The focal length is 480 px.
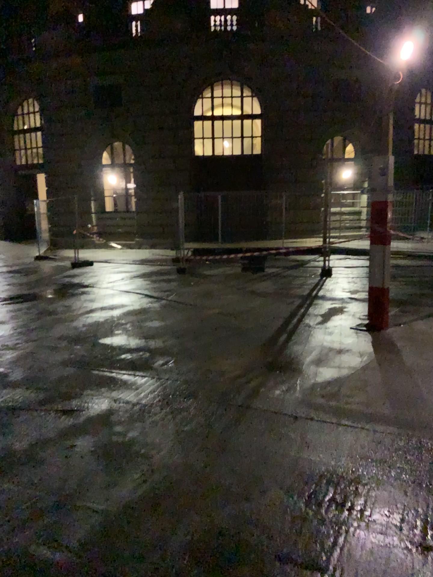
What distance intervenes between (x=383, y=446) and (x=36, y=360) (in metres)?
3.11

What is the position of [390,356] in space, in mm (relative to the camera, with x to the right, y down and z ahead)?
(1665, 706, 4586)

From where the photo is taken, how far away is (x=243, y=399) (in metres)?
3.58

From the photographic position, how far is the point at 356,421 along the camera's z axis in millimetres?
3180

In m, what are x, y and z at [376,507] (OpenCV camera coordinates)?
(0.76, 1.06, 2.27)

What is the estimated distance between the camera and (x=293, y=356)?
4.59 metres

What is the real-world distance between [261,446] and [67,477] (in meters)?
1.10

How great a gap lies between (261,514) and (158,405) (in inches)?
55.2

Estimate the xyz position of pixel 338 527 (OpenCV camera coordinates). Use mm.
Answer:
(544, 1087, 2131)

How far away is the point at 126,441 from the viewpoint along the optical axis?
2918 millimetres

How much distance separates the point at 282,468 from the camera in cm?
260

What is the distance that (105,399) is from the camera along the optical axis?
3570 millimetres

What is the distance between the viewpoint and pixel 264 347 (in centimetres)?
489

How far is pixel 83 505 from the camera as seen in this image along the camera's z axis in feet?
7.46

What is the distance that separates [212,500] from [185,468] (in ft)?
1.08

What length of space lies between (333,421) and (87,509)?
1671 millimetres

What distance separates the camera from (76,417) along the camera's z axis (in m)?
3.26
